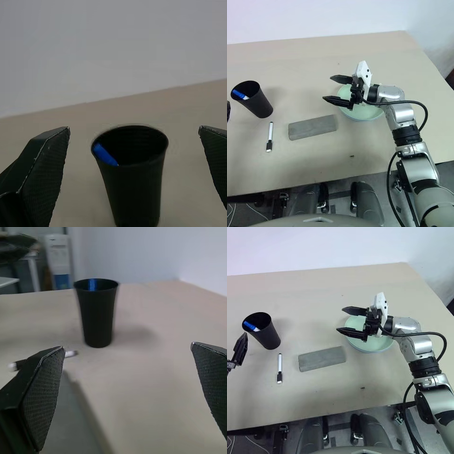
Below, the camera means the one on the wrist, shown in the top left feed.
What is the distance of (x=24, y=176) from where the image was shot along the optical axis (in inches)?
2.38

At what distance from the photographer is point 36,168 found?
0.211 feet

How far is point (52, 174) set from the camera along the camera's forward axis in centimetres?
7.9

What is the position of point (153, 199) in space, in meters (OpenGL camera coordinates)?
(0.046, -0.099, -0.218)

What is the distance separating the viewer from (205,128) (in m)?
0.097

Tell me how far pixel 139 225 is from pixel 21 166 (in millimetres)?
209

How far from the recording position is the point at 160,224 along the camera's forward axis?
0.238 meters

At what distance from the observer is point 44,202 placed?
0.232ft

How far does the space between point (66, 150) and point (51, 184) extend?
2.5 cm

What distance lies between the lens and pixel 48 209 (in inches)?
2.92

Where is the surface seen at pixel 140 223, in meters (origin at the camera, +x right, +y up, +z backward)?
(0.032, -0.131, -0.225)

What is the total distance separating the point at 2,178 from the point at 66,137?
0.137ft

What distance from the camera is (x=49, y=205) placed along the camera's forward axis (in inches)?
2.97

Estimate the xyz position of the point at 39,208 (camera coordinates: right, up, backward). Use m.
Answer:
(-0.026, -0.033, -0.066)

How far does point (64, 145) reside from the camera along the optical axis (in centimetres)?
9.8

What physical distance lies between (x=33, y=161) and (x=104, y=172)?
14.7 cm
